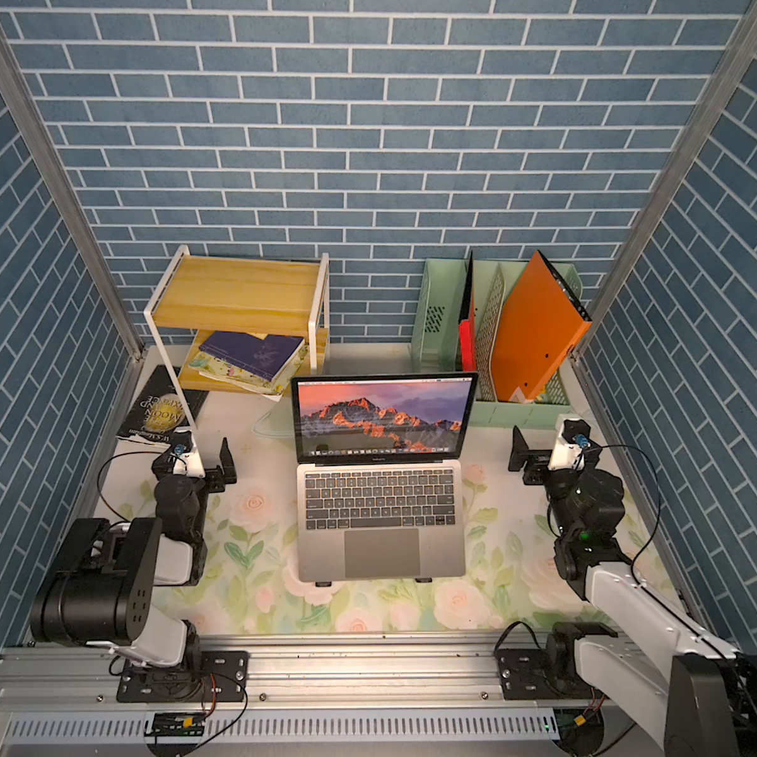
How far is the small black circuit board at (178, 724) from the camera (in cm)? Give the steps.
Opposite edges: (151, 724), (204, 724)
Actual size: about 8.2 cm
Apparent size = 204 - 151 = 53 px
Focal length: about 460 px
Depth = focal length * actual size / apparent size = 460 * 8.2 / 53 = 71.2 cm
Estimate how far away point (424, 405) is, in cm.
77.3
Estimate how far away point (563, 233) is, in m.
1.019
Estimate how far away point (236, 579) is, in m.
0.854
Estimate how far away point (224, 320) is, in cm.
80.9
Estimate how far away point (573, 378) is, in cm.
118.9
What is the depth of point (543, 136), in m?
0.861
